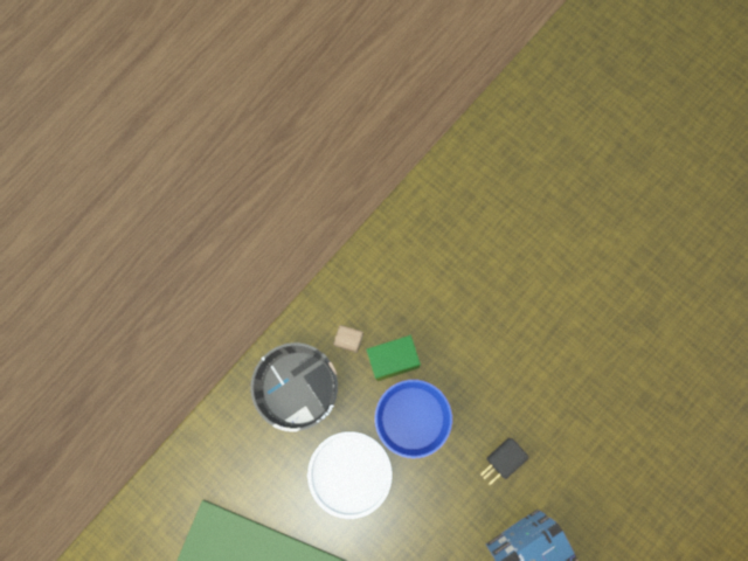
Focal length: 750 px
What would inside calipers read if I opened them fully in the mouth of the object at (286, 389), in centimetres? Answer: 9.0 cm
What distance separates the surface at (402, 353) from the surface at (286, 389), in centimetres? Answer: 15.2 cm
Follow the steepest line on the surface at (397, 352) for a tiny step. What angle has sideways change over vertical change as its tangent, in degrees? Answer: 90 deg
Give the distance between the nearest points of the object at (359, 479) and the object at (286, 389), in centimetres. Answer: 2.0 cm
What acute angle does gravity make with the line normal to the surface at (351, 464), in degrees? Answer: 0 deg
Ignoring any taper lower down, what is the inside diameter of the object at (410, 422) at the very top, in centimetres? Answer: 7.5 cm
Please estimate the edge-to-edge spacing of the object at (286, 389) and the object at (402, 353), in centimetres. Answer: 4.0 cm
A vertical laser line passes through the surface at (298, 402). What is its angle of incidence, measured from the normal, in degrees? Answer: 0 deg
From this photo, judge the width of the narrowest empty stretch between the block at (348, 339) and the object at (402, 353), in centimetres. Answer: 1.3 cm
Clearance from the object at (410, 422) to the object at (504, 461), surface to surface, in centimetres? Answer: 5.3 cm
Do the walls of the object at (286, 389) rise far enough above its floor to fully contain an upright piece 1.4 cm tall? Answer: yes
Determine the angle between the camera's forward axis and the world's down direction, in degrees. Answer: 10 deg
